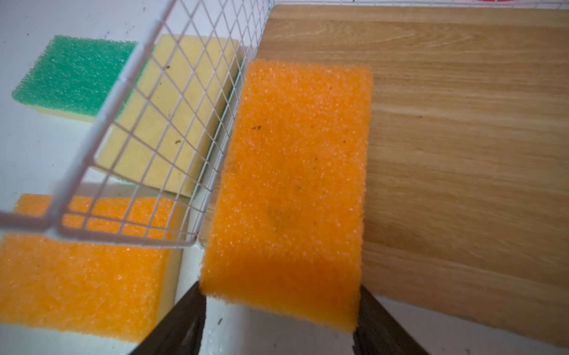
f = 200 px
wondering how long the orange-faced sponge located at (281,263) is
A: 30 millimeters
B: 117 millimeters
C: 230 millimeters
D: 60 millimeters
B

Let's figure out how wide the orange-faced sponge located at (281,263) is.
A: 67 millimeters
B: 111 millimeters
A

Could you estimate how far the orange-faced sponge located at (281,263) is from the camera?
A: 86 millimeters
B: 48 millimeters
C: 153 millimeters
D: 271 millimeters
A

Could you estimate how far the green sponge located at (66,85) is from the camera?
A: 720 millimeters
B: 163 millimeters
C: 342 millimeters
B

